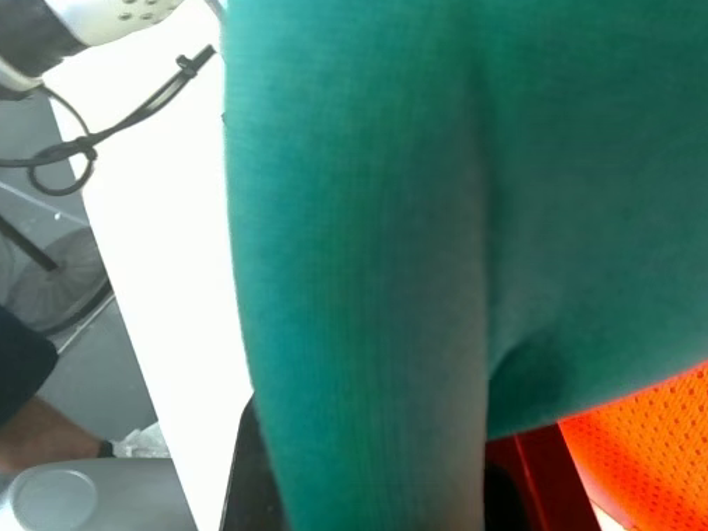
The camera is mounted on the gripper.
How far is the teal strap at x=365, y=212 from where the picture was taken?
(A) 0.086m (B) 0.050m
B
How far is the spot at x=414, y=520 from where the picture was taken?
(A) 0.105m (B) 0.055m
B
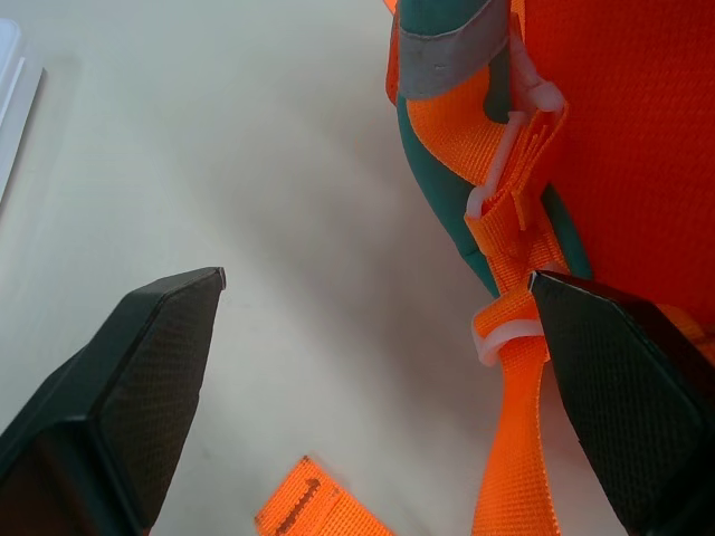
How far is the spot at x=501, y=85 from where the picture was taken?
(A) 0.117m (B) 0.248m (C) 0.525m (D) 0.056m
A
How far is the spot at x=125, y=313 from where the picture was taken?
(A) 0.070m (B) 0.041m
A
